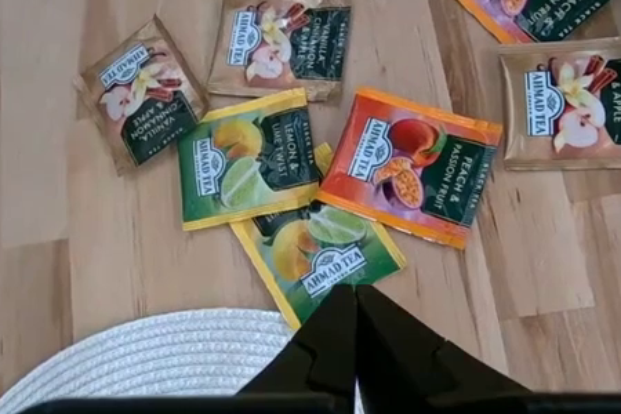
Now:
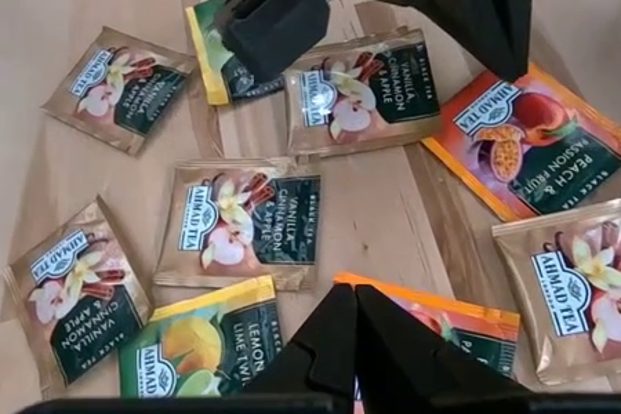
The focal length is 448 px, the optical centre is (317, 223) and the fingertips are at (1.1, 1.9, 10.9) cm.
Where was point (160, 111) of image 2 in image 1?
out of view
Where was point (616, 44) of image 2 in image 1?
out of view
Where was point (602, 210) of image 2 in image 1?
[594, 45]
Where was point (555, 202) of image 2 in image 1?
[552, 30]
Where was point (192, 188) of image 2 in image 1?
[238, 13]
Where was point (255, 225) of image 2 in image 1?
[293, 46]
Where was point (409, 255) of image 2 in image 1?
[419, 77]
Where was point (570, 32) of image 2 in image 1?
out of view
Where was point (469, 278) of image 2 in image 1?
[466, 96]
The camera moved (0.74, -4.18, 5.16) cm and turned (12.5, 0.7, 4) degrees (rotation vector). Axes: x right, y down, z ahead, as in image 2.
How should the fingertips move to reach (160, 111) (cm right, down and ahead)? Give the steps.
In image 1: out of view, so can't triangulate
Estimated depth ≈ 24.4 cm
Right of the camera = (x - centre x) * depth / focal length = (160 - 317) * 24.4 / 448 = -8.6 cm
Down from the camera = (y - centre y) * depth / focal length = (111 - 223) * 24.4 / 448 = -6.1 cm
Offset = (right, down, depth) - fingertips = (-8.6, -6.1, 24.4) - (1.1, 1.9, 10.9) = (-9.7, -8.0, 13.5) cm
Between the fingers? no
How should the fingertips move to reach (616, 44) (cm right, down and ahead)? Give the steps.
In image 1: out of view, so can't triangulate
Estimated depth ≈ 21.6 cm
Right of the camera ≈ 14.6 cm
Down from the camera ≈ -8.8 cm
Offset = (right, down, depth) - fingertips = (14.6, -8.8, 21.6) - (1.1, 1.9, 10.9) = (13.5, -10.7, 10.7) cm
Between the fingers? no
